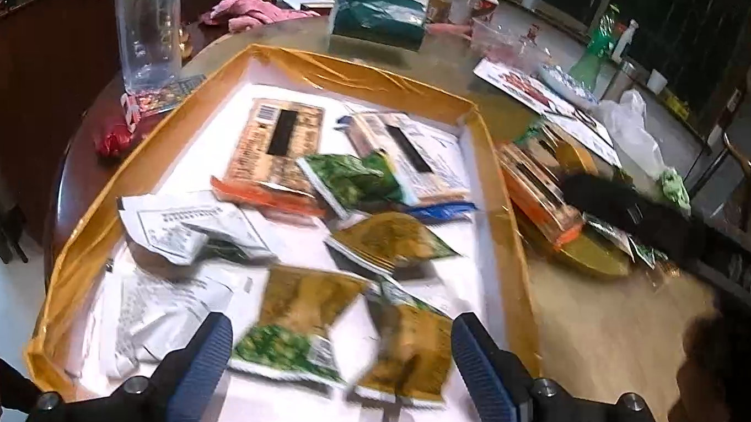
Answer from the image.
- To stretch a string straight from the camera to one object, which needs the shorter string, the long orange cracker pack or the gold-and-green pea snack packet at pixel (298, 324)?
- the gold-and-green pea snack packet
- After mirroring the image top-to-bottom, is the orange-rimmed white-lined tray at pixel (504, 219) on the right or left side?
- right
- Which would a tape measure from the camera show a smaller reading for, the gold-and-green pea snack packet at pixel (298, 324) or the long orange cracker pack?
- the gold-and-green pea snack packet
